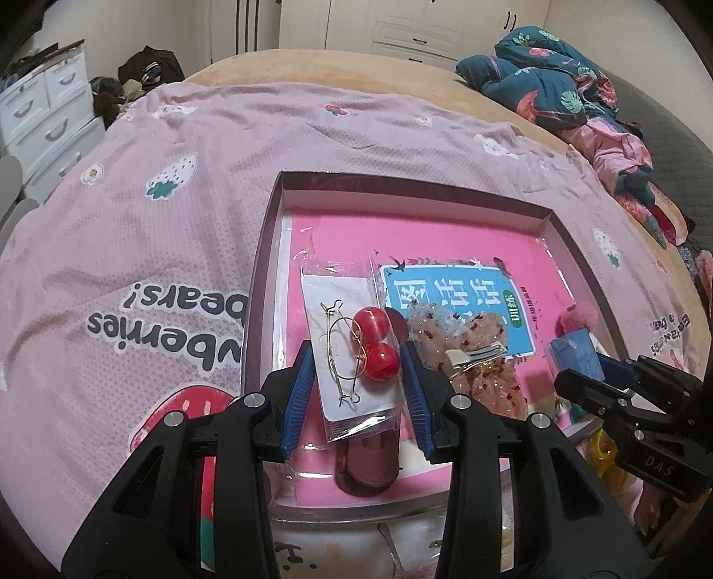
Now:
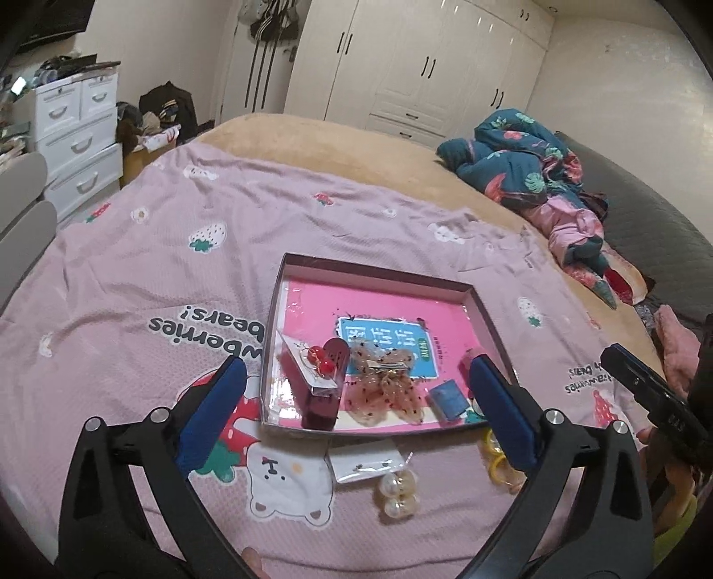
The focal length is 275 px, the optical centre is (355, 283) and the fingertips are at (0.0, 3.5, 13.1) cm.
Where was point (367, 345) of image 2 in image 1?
[437, 316]
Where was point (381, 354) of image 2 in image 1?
[463, 330]
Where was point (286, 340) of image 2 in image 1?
[294, 320]
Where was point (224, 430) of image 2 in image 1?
[204, 505]
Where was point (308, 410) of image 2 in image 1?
[343, 465]
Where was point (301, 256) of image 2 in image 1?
[307, 174]
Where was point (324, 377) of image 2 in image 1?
[374, 389]
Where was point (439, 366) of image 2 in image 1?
[534, 333]
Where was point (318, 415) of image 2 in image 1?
[361, 483]
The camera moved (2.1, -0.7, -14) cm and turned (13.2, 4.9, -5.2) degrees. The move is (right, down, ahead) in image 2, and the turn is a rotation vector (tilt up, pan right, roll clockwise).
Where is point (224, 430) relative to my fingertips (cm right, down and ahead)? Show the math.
In image 1: (204, 505)
Lens distortion: too large to triangulate
Estimated depth ≈ 19.8 cm
Right of the camera ≈ -11.6 cm
Down from the camera ≈ 13.0 cm
From the fingertips = (right, down, depth) - fingertips = (-11.6, 13.0, 19.8) - (0.0, 3.5, 13.1) = (-11.6, 9.5, 6.7) cm
Is that point where the fingertips would close? no
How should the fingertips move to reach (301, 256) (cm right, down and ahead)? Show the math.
In image 1: (307, 174)
Lens distortion: too large to triangulate
Estimated depth ≈ 35.7 cm
Right of the camera ≈ -7.3 cm
Down from the camera ≈ -3.6 cm
From the fingertips = (right, down, depth) - fingertips = (-7.3, -3.6, 35.7) - (0.0, 3.5, 13.1) = (-7.3, -7.1, 22.6) cm
Is that point where the fingertips would close? no
